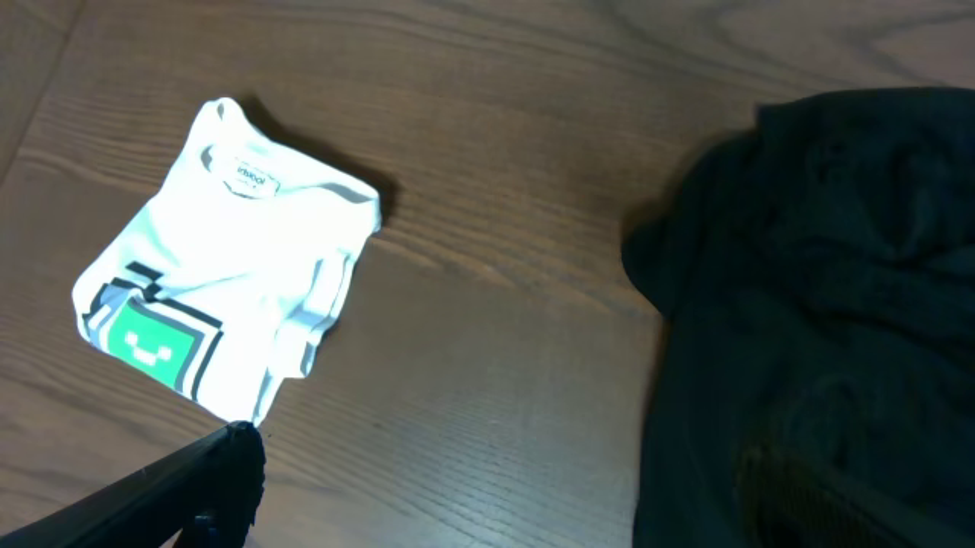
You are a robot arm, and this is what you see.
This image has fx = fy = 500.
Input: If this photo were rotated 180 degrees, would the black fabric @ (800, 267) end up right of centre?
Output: no
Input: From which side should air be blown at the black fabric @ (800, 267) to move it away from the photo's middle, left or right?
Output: left
